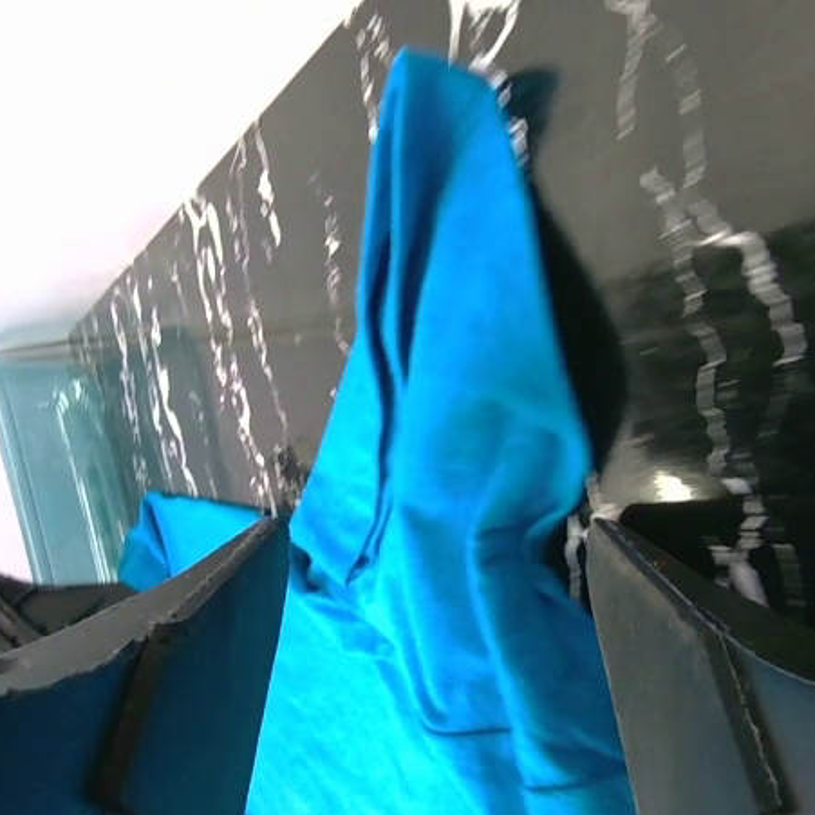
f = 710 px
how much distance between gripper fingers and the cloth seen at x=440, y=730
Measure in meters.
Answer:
It measures 0.071 m.
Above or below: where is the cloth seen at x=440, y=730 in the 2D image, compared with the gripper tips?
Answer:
The cloth seen at x=440, y=730 appears below the gripper tips in the 2D image.
